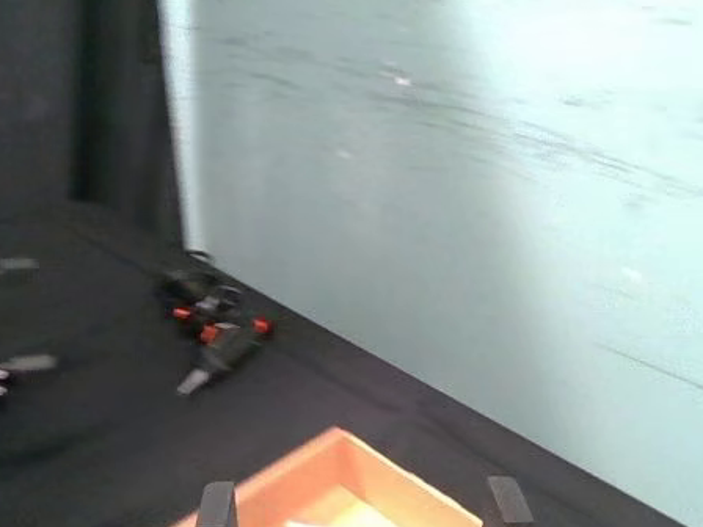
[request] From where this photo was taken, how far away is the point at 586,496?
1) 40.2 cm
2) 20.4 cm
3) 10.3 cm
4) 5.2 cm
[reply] 1
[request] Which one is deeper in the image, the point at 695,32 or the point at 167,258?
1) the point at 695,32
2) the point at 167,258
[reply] 2
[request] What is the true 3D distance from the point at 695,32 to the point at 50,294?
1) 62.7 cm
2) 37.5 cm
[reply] 1
